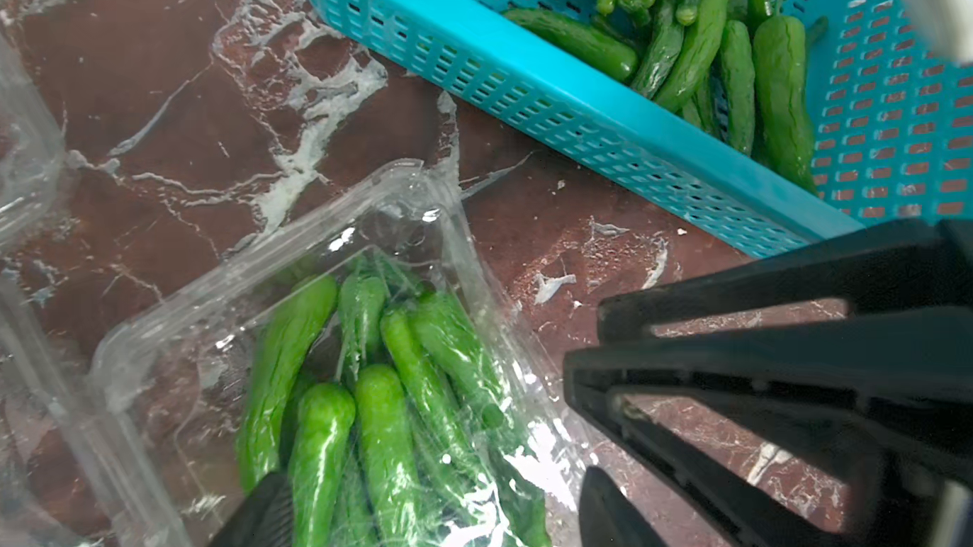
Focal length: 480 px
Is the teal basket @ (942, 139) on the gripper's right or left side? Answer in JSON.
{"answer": "right"}
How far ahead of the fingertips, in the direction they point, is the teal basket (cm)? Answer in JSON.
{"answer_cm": 14.9}
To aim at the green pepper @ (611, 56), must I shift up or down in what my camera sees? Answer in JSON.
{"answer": "up"}
